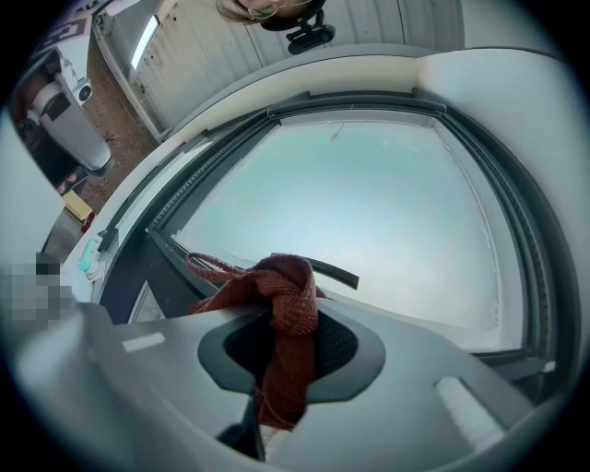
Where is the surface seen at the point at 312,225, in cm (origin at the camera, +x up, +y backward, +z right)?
(1.0, -26.4, 3.5)

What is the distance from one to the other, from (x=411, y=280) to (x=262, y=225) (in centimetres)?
28.9

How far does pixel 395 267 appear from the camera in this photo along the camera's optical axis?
0.575 feet

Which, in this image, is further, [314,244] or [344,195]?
[344,195]

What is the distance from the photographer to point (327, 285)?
0.618ft

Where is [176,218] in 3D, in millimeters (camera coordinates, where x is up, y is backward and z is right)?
(37, -363, -369)

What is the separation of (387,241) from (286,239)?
178 millimetres

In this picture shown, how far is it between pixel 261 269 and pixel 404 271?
20.2 centimetres

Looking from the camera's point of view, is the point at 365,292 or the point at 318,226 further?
the point at 318,226

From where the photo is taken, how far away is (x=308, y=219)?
10.86 inches

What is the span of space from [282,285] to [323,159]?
41.0 centimetres

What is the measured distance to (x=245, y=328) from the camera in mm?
64

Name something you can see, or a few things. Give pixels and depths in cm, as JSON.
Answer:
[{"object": "cloth", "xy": [281, 318], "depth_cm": 7.6}]

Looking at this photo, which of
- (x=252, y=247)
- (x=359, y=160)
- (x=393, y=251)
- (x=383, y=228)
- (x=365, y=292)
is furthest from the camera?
(x=359, y=160)

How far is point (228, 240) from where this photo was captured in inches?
11.92

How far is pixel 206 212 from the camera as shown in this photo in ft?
1.31

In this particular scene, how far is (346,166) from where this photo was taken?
34.7 cm

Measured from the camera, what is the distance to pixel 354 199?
0.28m
